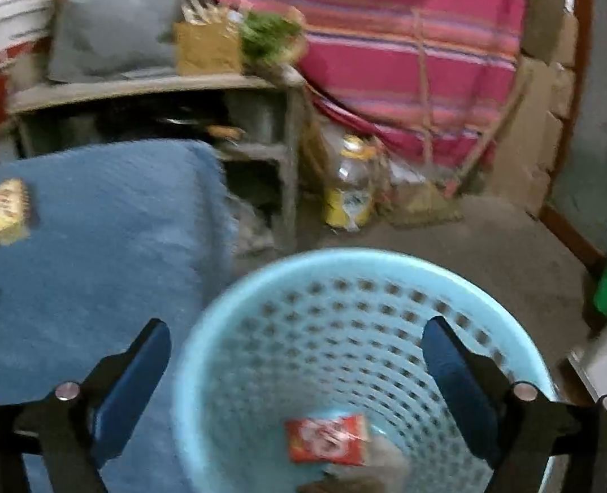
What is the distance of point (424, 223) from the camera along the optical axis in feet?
4.229

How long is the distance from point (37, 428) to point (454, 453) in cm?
33.5

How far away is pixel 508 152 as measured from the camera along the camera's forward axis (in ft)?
4.546

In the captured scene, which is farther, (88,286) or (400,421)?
(400,421)

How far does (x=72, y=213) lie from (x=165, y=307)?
19.2 centimetres

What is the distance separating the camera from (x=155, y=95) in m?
0.819

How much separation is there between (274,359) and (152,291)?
0.129 metres

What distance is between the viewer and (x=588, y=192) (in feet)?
3.523

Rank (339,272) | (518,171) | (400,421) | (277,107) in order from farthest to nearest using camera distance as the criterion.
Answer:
1. (518,171)
2. (277,107)
3. (400,421)
4. (339,272)

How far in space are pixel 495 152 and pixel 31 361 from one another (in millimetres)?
1719

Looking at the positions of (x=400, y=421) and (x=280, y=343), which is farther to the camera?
(x=400, y=421)

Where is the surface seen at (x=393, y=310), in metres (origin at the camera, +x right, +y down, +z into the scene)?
(0.084, 0.060, 0.315)

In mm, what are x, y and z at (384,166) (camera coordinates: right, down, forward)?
(303, -296, 1257)

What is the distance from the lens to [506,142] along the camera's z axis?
4.499 ft

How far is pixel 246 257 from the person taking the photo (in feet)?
3.548

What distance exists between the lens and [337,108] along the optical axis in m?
1.206

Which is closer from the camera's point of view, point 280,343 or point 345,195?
point 280,343

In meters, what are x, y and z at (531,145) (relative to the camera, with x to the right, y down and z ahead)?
(1.055, -0.444, 1.303)

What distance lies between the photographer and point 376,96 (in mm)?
1201

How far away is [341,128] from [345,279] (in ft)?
3.509

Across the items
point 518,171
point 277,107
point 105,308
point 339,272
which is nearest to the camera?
point 105,308

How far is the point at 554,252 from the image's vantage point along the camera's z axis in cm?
118.7

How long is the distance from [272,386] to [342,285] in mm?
127
